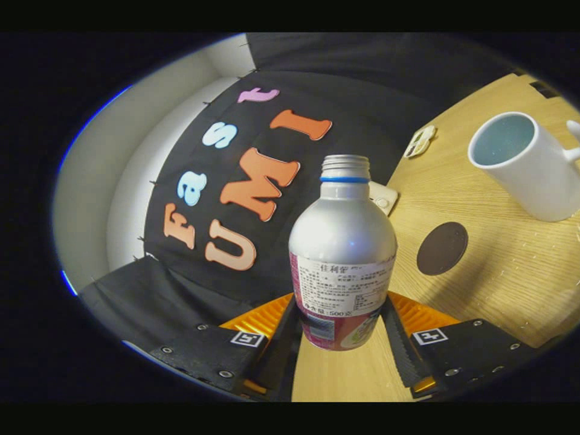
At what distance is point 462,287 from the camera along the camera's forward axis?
0.125 m

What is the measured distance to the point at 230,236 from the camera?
942 millimetres

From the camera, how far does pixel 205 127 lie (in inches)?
35.72

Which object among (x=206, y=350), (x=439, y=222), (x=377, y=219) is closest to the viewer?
(x=206, y=350)

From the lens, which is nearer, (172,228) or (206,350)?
(206,350)

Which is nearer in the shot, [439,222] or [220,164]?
[439,222]

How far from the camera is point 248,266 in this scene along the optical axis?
95.1 centimetres

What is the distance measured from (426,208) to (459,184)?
0.286 ft

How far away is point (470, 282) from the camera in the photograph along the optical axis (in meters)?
0.117

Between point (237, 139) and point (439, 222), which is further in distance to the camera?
point (237, 139)

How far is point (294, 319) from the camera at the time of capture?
0.372 ft

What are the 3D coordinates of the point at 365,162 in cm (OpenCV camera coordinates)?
(3.8, -3.4, 9.5)

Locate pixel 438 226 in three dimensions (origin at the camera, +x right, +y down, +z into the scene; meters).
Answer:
(0.207, 0.013, 0.220)

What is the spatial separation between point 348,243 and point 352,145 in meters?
0.835

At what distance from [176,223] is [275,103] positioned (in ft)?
2.880

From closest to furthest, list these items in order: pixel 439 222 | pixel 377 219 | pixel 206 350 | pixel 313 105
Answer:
pixel 206 350 → pixel 377 219 → pixel 439 222 → pixel 313 105

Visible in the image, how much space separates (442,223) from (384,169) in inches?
25.42

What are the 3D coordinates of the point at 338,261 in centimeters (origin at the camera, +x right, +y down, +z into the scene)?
(2.2, 2.3, 8.7)

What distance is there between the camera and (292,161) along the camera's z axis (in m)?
0.850

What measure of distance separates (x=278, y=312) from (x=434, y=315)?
93 millimetres

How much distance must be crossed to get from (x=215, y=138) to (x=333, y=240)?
1.029 metres

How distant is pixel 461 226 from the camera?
17.0 centimetres

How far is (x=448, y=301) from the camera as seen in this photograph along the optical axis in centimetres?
13.3
